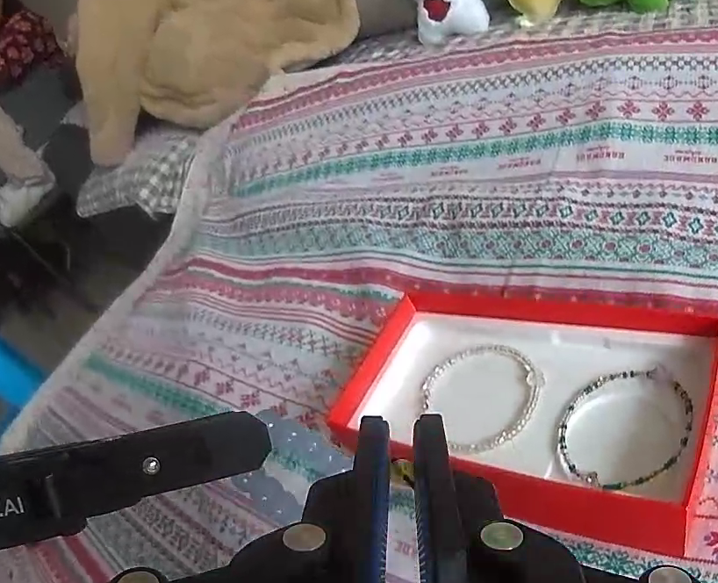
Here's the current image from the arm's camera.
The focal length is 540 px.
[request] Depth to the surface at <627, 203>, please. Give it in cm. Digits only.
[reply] 33.6
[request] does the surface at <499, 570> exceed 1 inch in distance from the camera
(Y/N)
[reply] Y
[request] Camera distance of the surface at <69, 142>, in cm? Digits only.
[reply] 139.9
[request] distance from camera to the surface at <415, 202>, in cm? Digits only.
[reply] 45.1
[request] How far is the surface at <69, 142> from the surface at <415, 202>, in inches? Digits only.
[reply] 53.7
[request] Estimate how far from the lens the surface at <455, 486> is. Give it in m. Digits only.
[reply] 0.089
